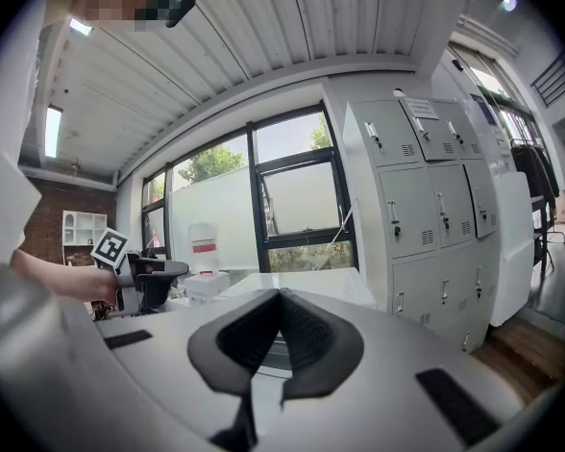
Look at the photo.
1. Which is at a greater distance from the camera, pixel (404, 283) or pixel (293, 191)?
Pixel (293, 191).
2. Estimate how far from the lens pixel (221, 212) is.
5.9 feet.
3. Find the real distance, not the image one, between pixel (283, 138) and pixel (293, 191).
2.3 feet.
